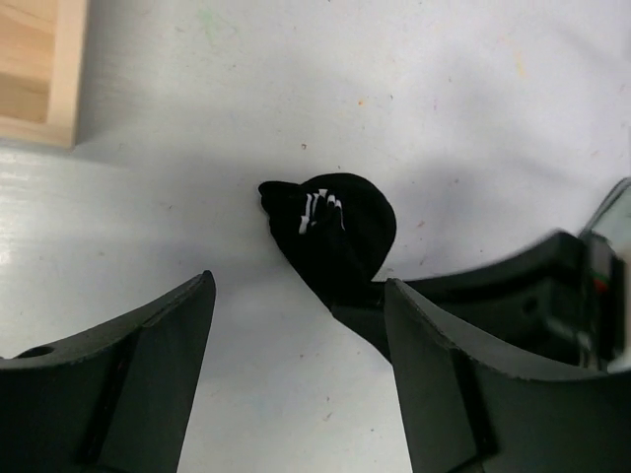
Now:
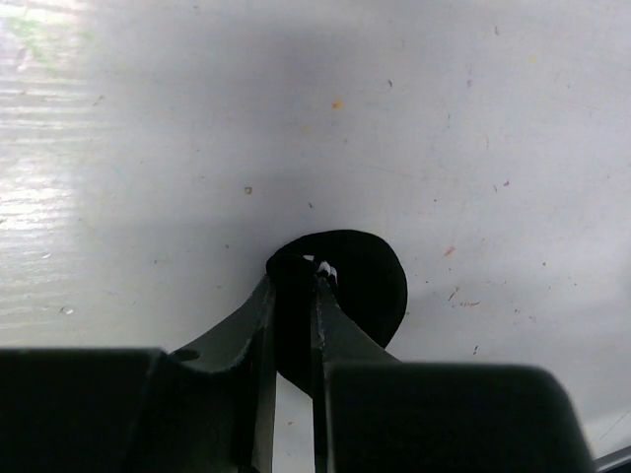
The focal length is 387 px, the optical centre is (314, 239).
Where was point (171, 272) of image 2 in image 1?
[246, 195]
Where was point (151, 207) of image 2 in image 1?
[244, 143]
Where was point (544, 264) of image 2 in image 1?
[482, 250]
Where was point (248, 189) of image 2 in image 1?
[304, 146]
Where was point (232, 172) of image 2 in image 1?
[296, 132]
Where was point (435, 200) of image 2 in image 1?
[413, 182]
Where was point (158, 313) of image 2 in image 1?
[230, 226]
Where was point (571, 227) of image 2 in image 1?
[497, 224]
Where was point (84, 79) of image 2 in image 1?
[228, 53]
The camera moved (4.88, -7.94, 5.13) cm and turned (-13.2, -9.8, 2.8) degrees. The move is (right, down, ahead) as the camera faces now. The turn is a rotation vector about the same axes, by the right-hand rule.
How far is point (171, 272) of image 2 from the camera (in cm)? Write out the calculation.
In image 1: (246, 195)
Lens distortion: small
Corrected for the turn = (246, 195) rotated by (13.2, 9.8, -2.8) degrees = (307, 104)
Disparity in y = 104 − 272 = -168 px
Pixels from centre = 104 − 239 = -135 px
Depth = (focal length × move down − pixels from centre × move ahead) / disparity = (387 × (-7.94) − (-135) × 5.13) / (-168) = (-3072.78 − (-692.55)) / (-168) = -2380.23 / (-168) = 14.2 cm
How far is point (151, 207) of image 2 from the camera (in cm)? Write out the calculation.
In image 1: (244, 143)
Lens distortion: small
Corrected for the turn = (244, 143) rotated by (13.2, 9.8, -2.8) degrees = (301, 46)
Disparity in y = 46 − 207 = -161 px
Pixels from centre = 46 − 239 = -193 px
Depth = (focal length × move down − pixels from centre × move ahead) / disparity = (387 × (-7.94) − (-193) × 5.13) / (-161) = (-3072.78 − (-990.09)) / (-161) = -2082.69 / (-161) = 12.9 cm
